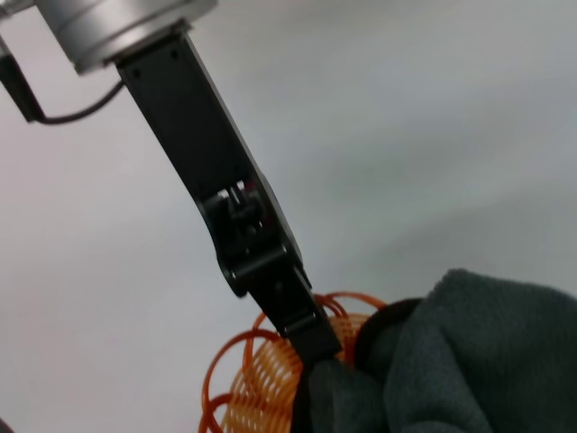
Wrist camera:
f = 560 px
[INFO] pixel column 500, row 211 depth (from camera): 378 millimetres
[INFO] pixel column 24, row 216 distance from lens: 411 millimetres
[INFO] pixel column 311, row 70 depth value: 417 millimetres
